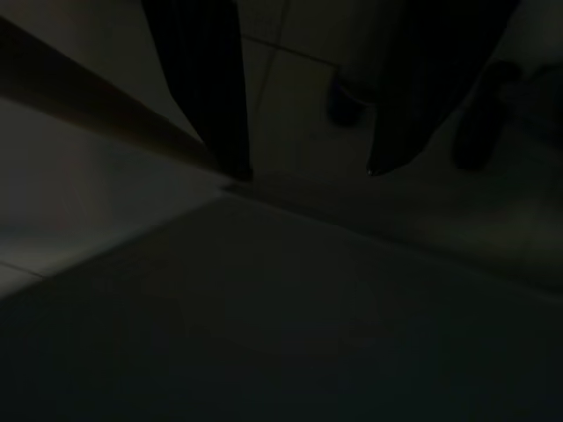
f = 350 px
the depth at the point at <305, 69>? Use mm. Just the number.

633

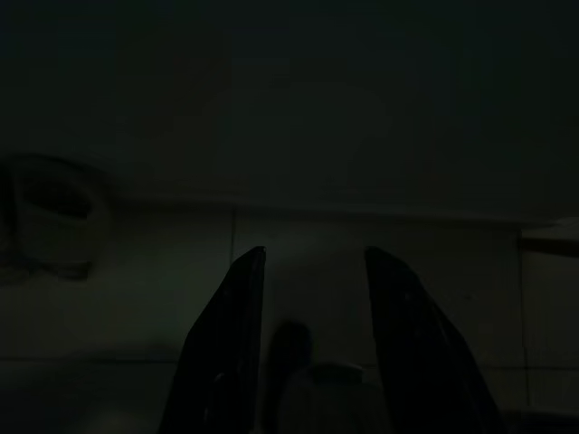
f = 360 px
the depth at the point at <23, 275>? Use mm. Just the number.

578

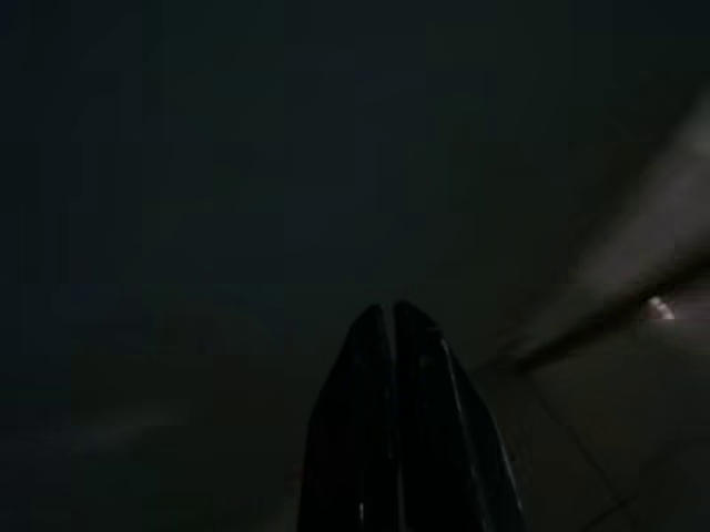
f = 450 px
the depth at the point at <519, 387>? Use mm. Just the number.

821

